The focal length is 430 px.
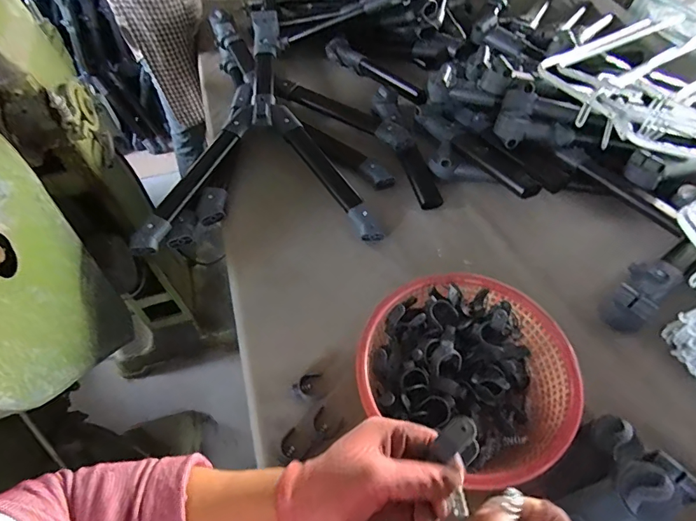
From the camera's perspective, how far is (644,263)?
0.79m

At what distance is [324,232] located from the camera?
2.829 ft

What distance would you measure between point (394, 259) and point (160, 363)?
105.0cm

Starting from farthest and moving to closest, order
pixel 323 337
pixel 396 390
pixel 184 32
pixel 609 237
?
1. pixel 184 32
2. pixel 609 237
3. pixel 323 337
4. pixel 396 390

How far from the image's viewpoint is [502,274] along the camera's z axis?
819mm

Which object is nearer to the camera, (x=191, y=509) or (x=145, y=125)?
(x=191, y=509)

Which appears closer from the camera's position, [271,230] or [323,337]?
[323,337]

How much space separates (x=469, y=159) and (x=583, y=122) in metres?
0.23

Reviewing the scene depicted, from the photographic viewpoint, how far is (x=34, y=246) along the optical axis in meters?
0.68

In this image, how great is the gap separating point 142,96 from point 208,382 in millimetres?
1451

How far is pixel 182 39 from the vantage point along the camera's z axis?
1.37 metres

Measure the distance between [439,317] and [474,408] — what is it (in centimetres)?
15.0

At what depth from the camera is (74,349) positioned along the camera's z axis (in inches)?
27.39

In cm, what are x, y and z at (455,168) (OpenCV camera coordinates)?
(23.1, -19.8, 92.4)

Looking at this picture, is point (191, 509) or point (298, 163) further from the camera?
point (298, 163)

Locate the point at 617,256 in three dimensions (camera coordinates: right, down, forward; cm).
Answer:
(50.7, -0.8, 80.6)

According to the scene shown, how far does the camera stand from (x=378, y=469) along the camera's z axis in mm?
298

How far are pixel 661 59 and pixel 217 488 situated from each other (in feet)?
4.27

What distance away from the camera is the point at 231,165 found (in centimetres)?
95.3

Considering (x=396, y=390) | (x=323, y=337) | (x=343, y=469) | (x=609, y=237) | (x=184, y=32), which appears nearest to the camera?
(x=343, y=469)

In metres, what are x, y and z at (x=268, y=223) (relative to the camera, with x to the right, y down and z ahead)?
(-0.167, -0.078, 0.894)

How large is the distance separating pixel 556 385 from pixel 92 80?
2196 mm

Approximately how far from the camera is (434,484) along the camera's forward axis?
297 millimetres
